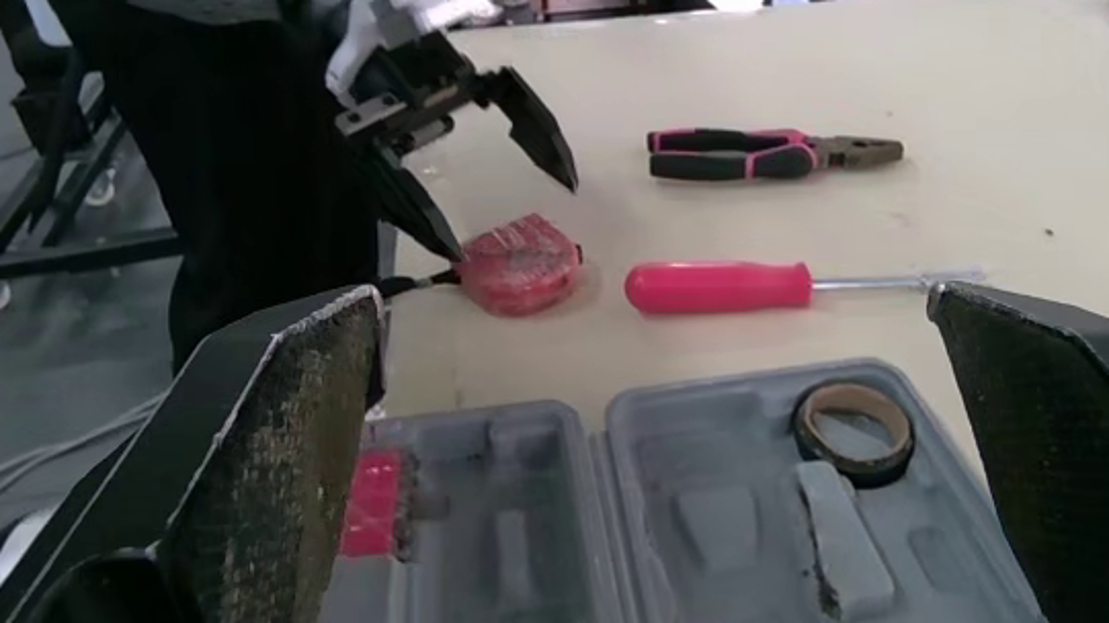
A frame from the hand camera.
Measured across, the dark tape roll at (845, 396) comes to 0.042 m.
